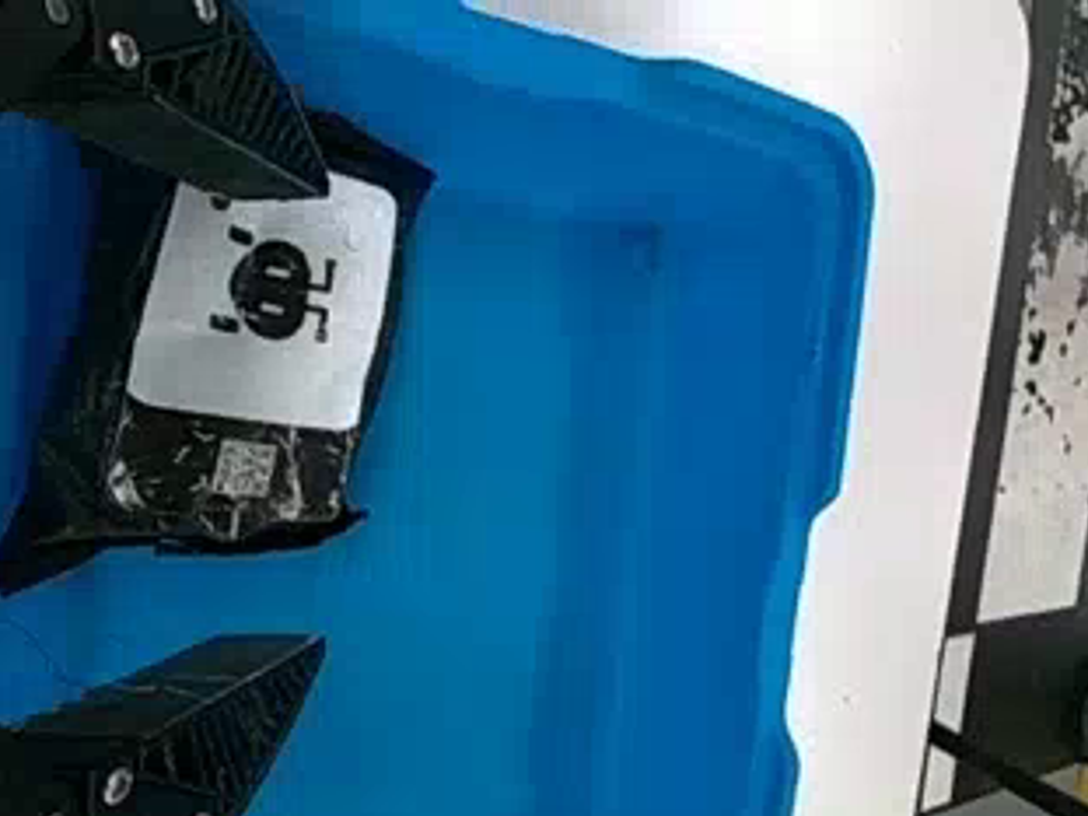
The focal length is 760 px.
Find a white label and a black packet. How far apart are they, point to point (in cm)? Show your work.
White label: pixel (260, 327), depth ~ 18.6 cm
Black packet: pixel (187, 481), depth ~ 17.9 cm
Offset across the image ~ 4.0 cm
Depth offset = 18.6 - 17.9 = 0.7 cm
Distance = sqrt(offset across the image**2 + depth offset**2) = sqrt(4.0**2 + 0.7**2) = 4.1 cm
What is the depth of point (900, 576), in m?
0.379
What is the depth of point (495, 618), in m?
0.272
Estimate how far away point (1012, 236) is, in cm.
159.0
